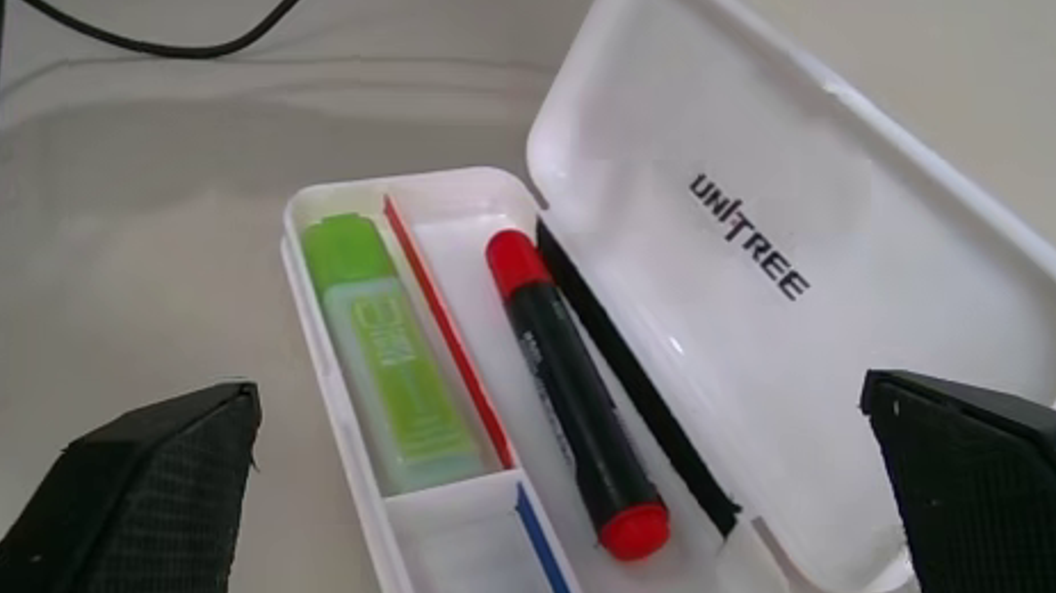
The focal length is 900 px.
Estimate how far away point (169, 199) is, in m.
0.339
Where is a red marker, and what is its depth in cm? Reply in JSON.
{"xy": [626, 507], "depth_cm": 22.0}
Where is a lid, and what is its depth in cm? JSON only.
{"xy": [772, 245], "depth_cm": 22.9}
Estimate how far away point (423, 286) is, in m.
0.300
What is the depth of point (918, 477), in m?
0.091
